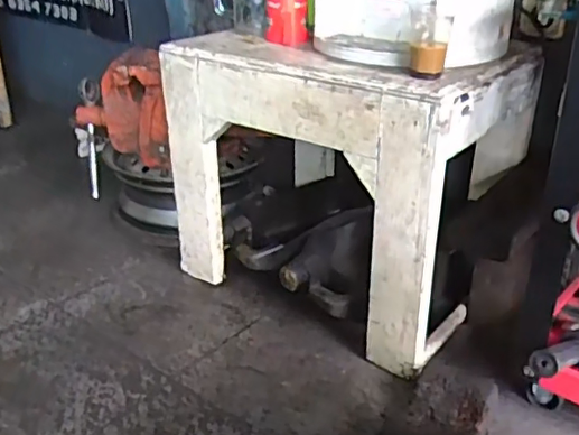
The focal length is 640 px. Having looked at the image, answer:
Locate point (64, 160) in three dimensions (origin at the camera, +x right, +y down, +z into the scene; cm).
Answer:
(-60.7, -15.2, 172.5)

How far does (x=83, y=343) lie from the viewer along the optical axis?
3.349 feet

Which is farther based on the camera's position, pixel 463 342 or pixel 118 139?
pixel 118 139

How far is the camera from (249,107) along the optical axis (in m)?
0.95

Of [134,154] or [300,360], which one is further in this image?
[134,154]

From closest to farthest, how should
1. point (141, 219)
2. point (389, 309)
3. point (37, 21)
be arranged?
point (389, 309) → point (141, 219) → point (37, 21)

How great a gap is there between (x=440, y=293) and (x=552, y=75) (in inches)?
15.14

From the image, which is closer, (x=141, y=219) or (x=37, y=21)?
(x=141, y=219)

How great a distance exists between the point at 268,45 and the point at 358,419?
1.947ft

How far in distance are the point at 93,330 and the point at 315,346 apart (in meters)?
0.37

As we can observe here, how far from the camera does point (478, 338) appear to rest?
1018 millimetres

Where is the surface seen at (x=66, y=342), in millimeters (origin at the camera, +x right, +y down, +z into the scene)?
(-357, 200, 1026)

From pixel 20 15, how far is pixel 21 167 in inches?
26.56

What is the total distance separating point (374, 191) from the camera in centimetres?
85.9

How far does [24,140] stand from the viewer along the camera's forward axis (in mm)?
1848

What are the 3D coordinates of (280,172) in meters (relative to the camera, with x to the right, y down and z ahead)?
(-0.019, -0.098, 1.386)

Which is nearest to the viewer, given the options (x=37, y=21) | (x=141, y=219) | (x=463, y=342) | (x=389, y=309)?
(x=389, y=309)

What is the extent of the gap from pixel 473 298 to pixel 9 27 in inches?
70.18

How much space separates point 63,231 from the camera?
1.33 metres

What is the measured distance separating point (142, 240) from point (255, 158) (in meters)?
0.29

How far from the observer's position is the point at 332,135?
0.87m

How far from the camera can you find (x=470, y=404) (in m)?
0.84

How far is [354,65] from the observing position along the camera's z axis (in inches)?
34.32
